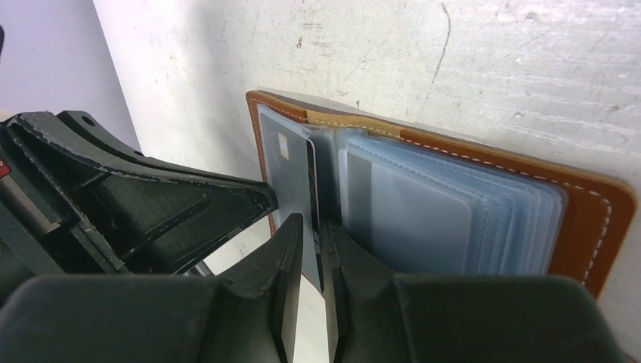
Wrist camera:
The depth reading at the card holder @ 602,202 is 7 cm.
